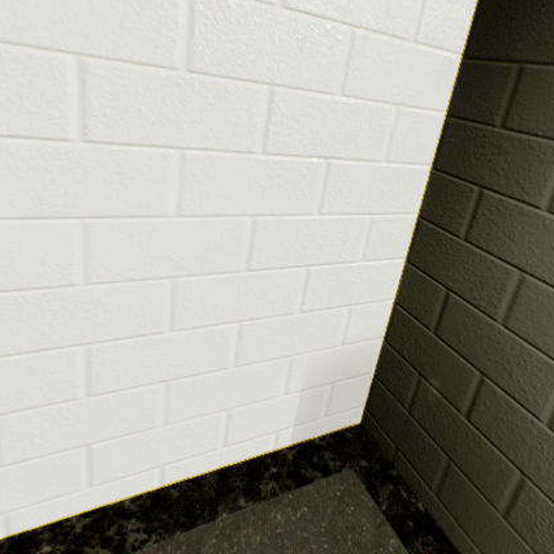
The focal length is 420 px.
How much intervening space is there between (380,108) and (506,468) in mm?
1057

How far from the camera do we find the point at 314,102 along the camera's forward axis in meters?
1.02

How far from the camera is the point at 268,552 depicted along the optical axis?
131 cm

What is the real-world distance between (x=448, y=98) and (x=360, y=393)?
114 centimetres

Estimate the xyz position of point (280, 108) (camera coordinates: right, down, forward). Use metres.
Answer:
(0.01, -0.42, 0.99)

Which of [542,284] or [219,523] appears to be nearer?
[542,284]

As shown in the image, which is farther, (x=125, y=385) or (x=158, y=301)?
(x=125, y=385)

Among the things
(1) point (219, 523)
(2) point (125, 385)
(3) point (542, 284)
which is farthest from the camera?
(1) point (219, 523)

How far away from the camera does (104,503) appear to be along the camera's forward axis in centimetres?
138

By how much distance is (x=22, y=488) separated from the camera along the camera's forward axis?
123cm

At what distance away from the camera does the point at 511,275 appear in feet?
3.53

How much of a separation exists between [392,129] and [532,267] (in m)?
0.53

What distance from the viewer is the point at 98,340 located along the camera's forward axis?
110 centimetres

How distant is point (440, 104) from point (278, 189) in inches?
22.6

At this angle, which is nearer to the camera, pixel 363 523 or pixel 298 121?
pixel 298 121

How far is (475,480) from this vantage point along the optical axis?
4.17ft

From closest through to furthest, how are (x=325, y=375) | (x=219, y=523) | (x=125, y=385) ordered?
1. (x=125, y=385)
2. (x=219, y=523)
3. (x=325, y=375)

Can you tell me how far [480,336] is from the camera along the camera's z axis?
3.91 feet

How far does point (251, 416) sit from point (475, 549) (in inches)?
30.8

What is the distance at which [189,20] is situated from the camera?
2.69ft

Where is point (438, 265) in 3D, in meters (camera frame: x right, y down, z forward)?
(0.52, -0.04, 1.30)

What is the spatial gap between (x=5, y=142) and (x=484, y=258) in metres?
1.18

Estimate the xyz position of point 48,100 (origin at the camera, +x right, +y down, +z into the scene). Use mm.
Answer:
(-436, -342, 803)
